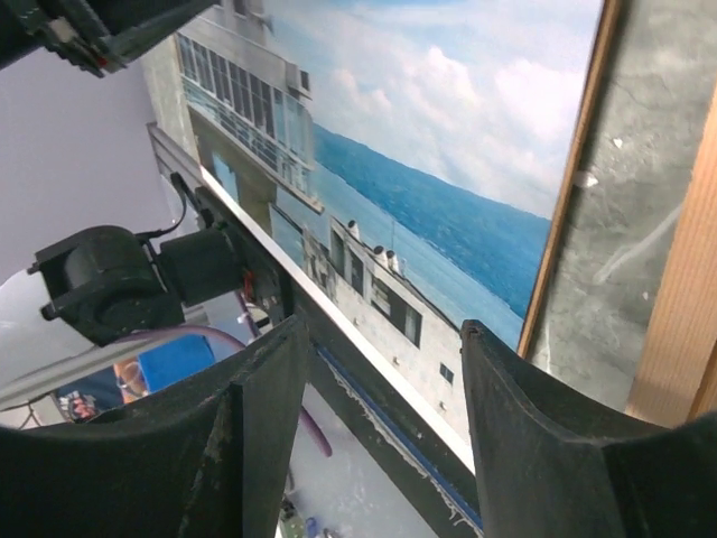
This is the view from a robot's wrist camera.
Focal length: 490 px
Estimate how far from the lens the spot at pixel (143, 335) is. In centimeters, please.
41.4 centimeters

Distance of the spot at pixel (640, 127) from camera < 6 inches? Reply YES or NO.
YES

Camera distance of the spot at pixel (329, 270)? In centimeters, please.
31.4 centimeters

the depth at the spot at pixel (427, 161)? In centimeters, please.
19.4 centimeters

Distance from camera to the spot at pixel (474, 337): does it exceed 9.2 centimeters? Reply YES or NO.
YES

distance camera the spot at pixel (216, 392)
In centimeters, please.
8.9 centimeters

